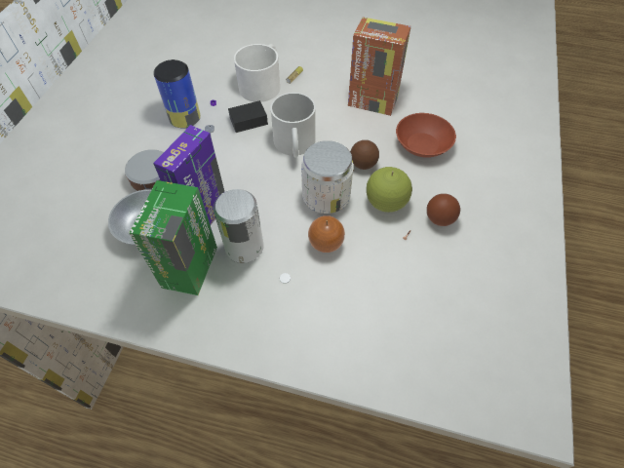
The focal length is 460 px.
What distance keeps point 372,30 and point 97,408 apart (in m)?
1.395

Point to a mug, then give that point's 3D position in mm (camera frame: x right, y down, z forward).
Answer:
(257, 80), at (-112, -317, 952)

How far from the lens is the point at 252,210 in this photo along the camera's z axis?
0.685 meters

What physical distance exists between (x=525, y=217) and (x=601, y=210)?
138.2 centimetres

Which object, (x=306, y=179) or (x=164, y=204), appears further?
(x=306, y=179)

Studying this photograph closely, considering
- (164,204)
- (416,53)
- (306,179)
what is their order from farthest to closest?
(416,53) → (306,179) → (164,204)

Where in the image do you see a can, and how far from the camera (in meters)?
[177,93], 0.879 meters

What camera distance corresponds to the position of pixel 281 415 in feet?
4.861

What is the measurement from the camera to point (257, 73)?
36.97 inches

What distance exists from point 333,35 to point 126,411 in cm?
129.6

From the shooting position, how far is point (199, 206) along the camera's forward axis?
0.677 meters

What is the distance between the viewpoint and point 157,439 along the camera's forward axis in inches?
56.81

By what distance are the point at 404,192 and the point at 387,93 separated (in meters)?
0.259

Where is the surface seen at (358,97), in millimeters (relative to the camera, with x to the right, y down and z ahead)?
(96, -284, 964)

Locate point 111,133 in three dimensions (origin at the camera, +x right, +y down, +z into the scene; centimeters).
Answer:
(-41.3, -20.8, 94.9)

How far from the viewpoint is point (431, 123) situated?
93.5 centimetres

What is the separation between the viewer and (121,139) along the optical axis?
0.938m

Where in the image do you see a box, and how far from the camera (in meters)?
[175, 237], 0.612 meters

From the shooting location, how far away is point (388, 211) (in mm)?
805
